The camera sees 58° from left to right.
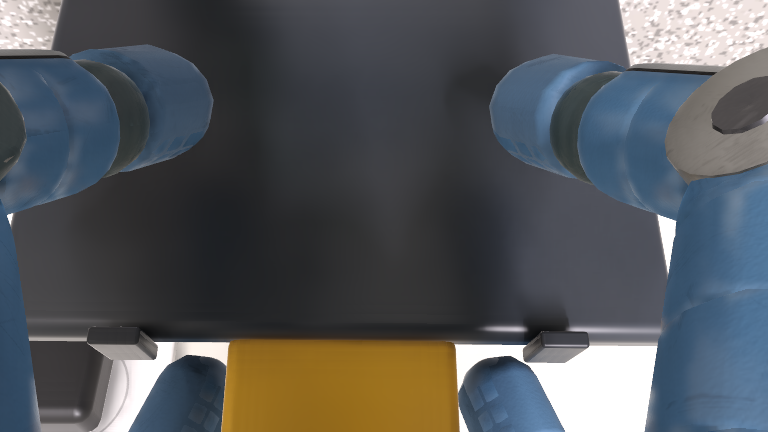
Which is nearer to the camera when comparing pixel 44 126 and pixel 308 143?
pixel 44 126

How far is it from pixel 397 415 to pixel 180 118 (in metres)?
0.074

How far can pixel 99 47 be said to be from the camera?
0.170m

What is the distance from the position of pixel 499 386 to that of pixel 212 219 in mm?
78

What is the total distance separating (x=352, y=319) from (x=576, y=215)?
0.190 ft

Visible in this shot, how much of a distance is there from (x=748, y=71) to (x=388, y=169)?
91mm

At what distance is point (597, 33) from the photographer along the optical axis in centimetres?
18.2

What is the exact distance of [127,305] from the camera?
0.476ft

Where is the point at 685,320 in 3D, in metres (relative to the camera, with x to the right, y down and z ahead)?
(0.028, 0.010, 0.064)

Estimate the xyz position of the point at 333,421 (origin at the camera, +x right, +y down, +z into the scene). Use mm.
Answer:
(-10, 42, 142)

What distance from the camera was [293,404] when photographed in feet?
0.468

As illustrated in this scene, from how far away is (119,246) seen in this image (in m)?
0.150

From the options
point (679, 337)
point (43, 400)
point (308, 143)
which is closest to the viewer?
point (679, 337)

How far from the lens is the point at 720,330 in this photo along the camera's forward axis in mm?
60

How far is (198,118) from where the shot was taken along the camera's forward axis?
12.8 cm

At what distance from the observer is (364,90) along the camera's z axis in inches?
6.71

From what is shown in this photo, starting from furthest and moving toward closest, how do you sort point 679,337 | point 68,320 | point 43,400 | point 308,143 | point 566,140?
point 43,400 > point 308,143 > point 68,320 > point 566,140 > point 679,337

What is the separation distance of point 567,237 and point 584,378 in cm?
19.8

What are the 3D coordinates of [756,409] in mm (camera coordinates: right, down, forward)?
(29, 15, 54)

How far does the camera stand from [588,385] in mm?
332

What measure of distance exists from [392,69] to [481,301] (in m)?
0.063

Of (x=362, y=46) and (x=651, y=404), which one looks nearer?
(x=651, y=404)
